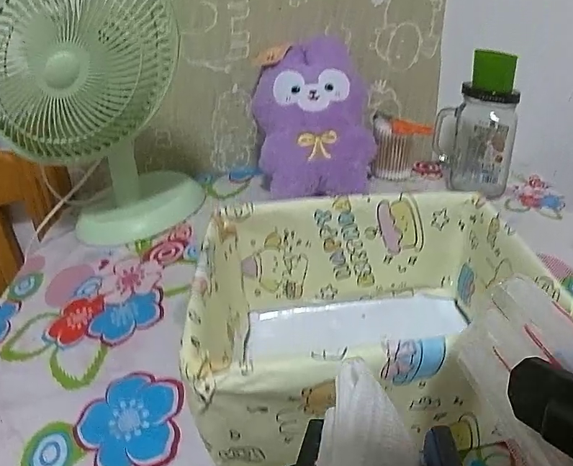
Operator: How far are point (39, 402) and point (15, 382) from each other?
[A] 6.3 centimeters
[B] 4.4 centimeters
[C] 2.2 centimeters
[D] 3.1 centimeters
Robot: B
Operator: Give the depth of point (333, 204) relative to the camera.
[A] 134.5 centimeters
[B] 30.8 centimeters
[C] 82.3 centimeters
[D] 50.3 centimeters
Robot: B
Operator: How far off is point (333, 204) from point (240, 138)?
[A] 4.9 centimeters
[B] 9.6 centimeters
[C] 18.8 centimeters
[D] 36.8 centimeters
Robot: D
Operator: Which is the closer of the two, point (39, 402) or point (240, 138)?
[A] point (240, 138)
[B] point (39, 402)
Robot: B
Operator: Please tell me the depth of point (327, 170) as seen from the camera.
[A] 13.6 centimeters
[B] 26.3 centimeters
[C] 51.0 centimeters
Robot: C
Operator: please estimate depth for point (15, 382)
[A] 59.0 centimeters
[B] 16.8 centimeters
[C] 31.5 centimeters
[D] 110.5 centimeters
Robot: C
